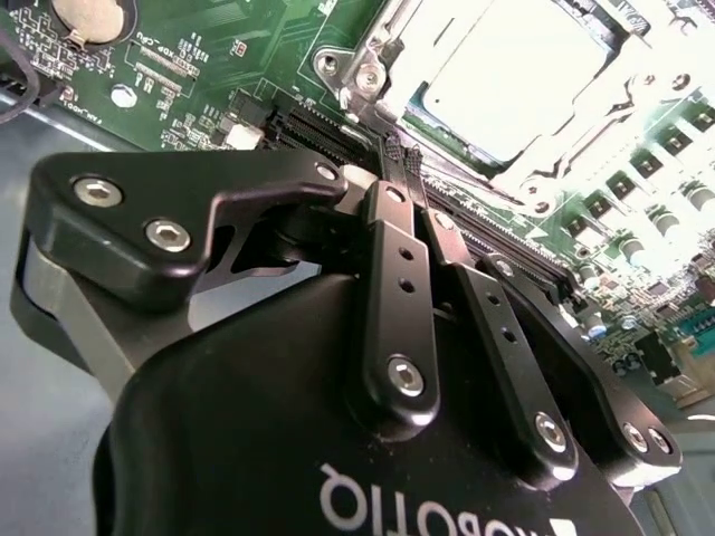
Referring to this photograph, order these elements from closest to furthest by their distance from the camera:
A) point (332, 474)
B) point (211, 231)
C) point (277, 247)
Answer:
point (332, 474)
point (211, 231)
point (277, 247)

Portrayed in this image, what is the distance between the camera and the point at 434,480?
66 millimetres

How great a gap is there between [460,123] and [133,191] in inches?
3.97

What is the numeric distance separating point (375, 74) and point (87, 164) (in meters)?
0.087

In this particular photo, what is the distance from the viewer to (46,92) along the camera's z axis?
0.459 ft

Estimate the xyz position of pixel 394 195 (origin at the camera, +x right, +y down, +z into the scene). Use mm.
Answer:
(12, -20, 129)

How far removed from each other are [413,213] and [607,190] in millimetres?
81

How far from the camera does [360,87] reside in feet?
0.448

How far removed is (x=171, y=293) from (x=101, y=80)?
109mm

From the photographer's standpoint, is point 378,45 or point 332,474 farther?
point 378,45

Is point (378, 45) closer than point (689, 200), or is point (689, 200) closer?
point (378, 45)

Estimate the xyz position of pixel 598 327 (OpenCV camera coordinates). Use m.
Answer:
(0.110, 0.028, 0.199)

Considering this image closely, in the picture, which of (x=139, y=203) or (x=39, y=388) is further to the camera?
(x=39, y=388)

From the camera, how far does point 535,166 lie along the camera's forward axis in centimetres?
15.1

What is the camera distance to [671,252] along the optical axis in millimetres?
180

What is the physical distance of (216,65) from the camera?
139 millimetres

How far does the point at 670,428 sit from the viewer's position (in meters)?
0.188

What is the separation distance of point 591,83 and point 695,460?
151 mm

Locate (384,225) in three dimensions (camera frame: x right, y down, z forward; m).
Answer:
(0.007, -0.010, 0.106)

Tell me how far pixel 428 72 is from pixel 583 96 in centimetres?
4.9

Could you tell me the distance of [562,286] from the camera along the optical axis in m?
0.185

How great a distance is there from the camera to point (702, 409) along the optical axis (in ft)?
0.637

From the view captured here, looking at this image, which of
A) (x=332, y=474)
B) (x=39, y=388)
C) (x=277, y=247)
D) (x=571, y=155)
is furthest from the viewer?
(x=39, y=388)
